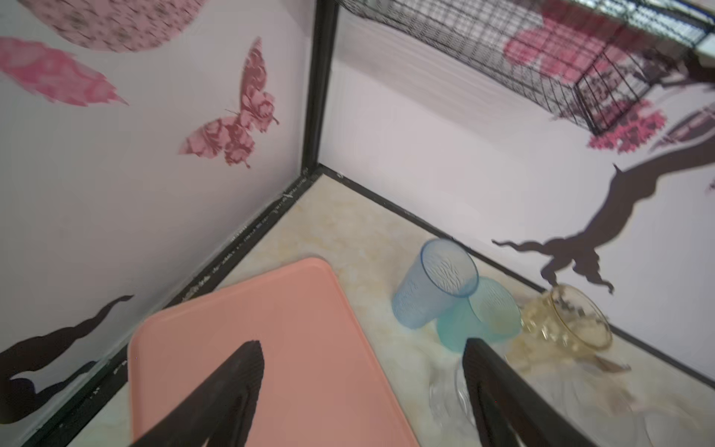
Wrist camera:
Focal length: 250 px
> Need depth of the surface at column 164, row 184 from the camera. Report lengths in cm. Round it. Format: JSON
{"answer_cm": 30}
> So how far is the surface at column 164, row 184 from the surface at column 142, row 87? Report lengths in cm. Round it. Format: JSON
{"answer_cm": 11}
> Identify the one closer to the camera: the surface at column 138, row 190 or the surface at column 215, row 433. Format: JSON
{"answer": "surface at column 215, row 433"}
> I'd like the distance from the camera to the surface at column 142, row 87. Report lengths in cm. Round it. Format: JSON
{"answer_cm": 24}
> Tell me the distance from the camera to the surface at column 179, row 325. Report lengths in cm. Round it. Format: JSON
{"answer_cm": 33}
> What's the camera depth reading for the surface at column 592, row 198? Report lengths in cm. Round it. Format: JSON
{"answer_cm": 44}
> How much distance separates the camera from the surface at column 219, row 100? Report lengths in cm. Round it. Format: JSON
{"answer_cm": 32}
